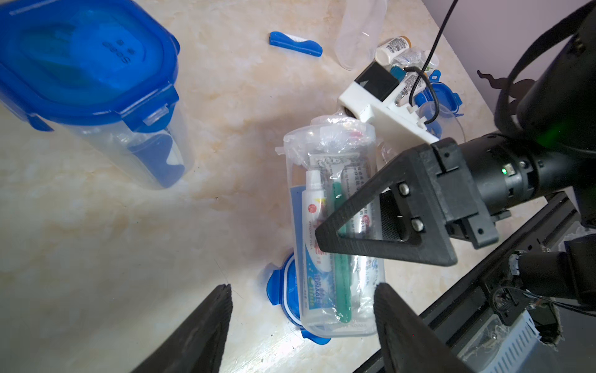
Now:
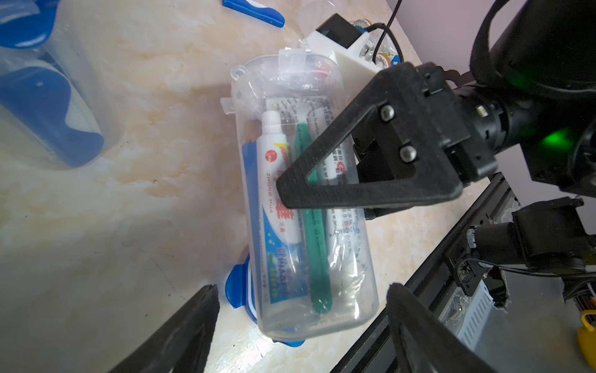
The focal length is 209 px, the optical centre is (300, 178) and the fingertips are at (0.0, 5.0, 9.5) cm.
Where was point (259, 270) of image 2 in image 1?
[302, 286]
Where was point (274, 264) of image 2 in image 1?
[312, 284]
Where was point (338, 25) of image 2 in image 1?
[375, 75]
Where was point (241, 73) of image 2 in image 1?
[292, 139]
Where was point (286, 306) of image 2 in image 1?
[319, 312]
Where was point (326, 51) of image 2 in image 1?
[362, 104]
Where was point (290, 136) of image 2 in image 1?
[327, 191]
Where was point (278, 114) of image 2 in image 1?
[319, 173]
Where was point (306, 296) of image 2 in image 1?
[333, 308]
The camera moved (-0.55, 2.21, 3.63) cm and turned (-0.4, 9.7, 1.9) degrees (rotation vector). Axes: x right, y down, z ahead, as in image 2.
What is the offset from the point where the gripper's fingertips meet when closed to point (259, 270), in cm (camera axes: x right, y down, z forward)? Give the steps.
Same point in image 1: (302, 286)
Lens distortion: small, but non-square pixels can throw off triangulation
Estimated depth ≈ 10.4 cm
Right of the camera ≈ -2.1 cm
Down from the camera ≈ 4.3 cm
From the fingertips = (right, down, depth) - fingertips = (-2.1, 4.3, 10.4) - (0.0, 5.0, 9.5) = (-2.1, -0.7, 0.9) cm
If I closed now, would that point be between the fingertips? maybe
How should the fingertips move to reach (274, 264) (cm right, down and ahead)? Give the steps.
Same point in image 1: (312, 284)
Lens distortion: small, but non-square pixels can throw off triangulation
Estimated depth ≈ 10.1 cm
Right of the camera ≈ -1.3 cm
Down from the camera ≈ 3.9 cm
From the fingertips = (right, down, depth) - fingertips = (-1.3, 3.9, 10.1) - (0.0, 5.0, 9.5) = (-1.3, -1.1, 0.6) cm
If I closed now, would that point be between the fingertips? maybe
